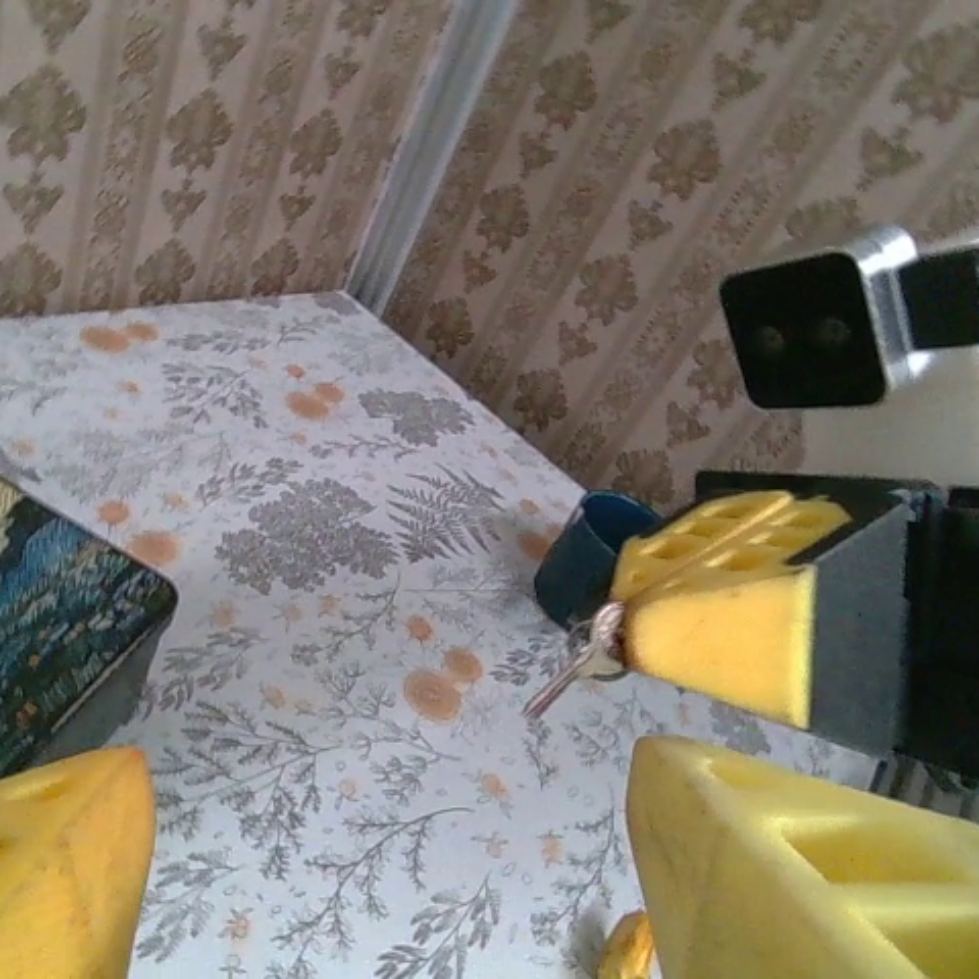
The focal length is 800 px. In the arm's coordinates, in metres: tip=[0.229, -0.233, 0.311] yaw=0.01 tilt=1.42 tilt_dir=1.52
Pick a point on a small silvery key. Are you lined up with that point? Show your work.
Small silvery key: at (598, 651)
Going straight down, the gripper lands: below the picture
Offset right in the picture ≈ 0.061 m
Offset up in the picture ≈ 0.065 m
Picture right, in the arm's axes = (cos(yaw), sin(yaw)) = (cos(0.01), sin(0.01)) = (1.000, 0.010)
Picture up, in the arm's axes = (-sin(yaw), cos(yaw)) = (-0.010, 1.000)
Move = offset right * picture right + offset up * picture up = 0.061 * (1.000, 0.010) + 0.065 * (-0.010, 1.000) = (0.060, 0.066) m
Goal = tip + move = (0.229, -0.233) + (0.060, 0.066) = (0.289, -0.167) m
Length of the move = sqrt(0.060^2 + 0.066^2) = 0.089 m
Lined up (within 0.02 m)? 0.089 >= 0.02, so no
